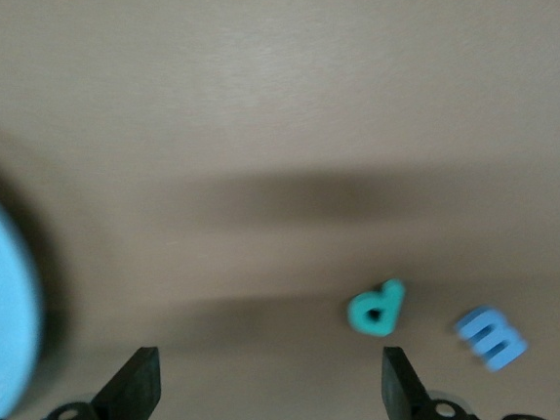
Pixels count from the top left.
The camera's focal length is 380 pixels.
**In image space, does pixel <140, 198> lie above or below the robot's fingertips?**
Pixel <140, 198> appears above the robot's fingertips in the photo.

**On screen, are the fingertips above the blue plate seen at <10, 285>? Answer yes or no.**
No.

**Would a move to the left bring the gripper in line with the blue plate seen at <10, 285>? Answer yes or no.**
yes

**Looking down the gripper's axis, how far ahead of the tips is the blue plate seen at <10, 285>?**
That'd be 0.041 meters.

